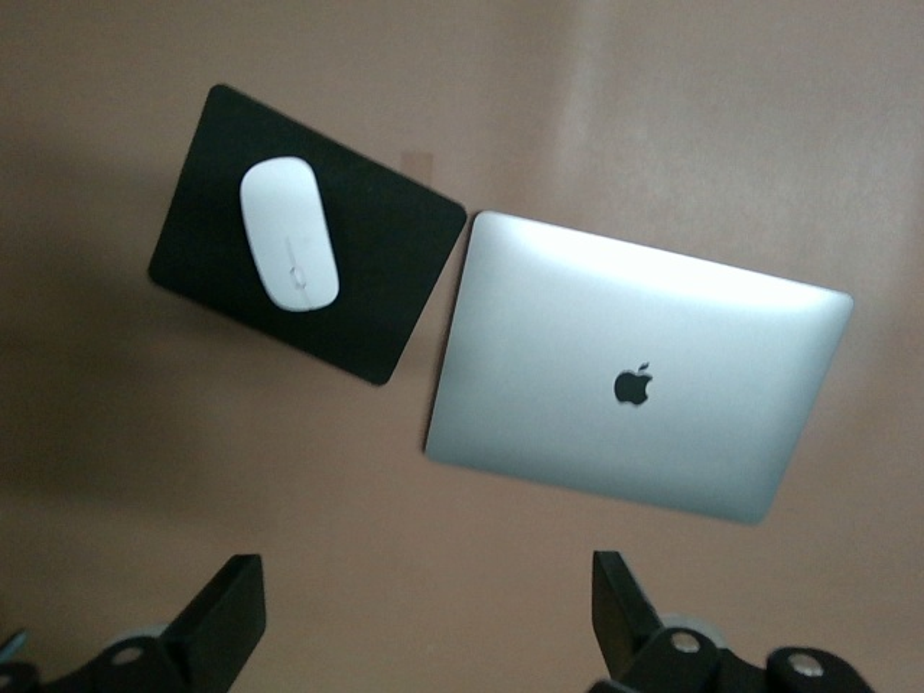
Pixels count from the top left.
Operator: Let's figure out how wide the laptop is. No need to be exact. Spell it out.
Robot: twenty-one centimetres
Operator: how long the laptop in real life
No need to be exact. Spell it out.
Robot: thirty centimetres
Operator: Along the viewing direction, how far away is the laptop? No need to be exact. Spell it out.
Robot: forty-five centimetres
